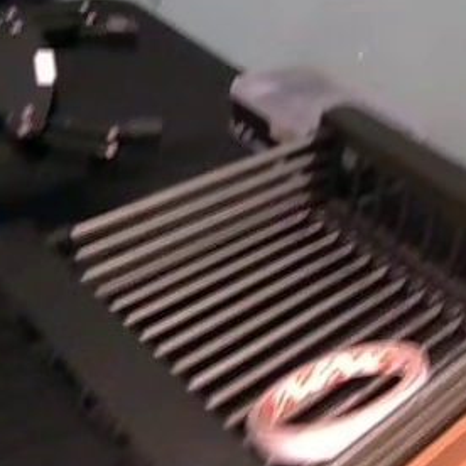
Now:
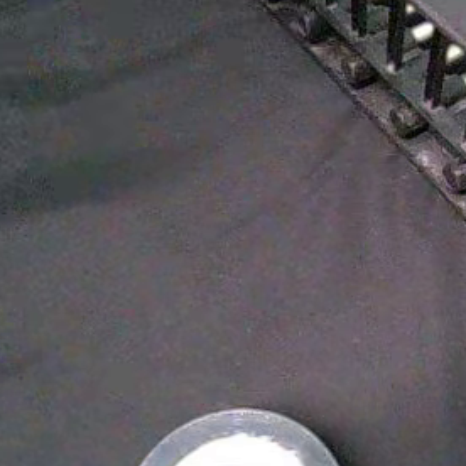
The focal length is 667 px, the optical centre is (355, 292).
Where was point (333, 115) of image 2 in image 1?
out of view
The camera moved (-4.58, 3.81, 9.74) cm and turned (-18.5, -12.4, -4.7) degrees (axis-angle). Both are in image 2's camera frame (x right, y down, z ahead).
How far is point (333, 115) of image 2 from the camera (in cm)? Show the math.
Same point in image 1: out of view, so can't triangulate
Estimated depth ~ 26.6 cm
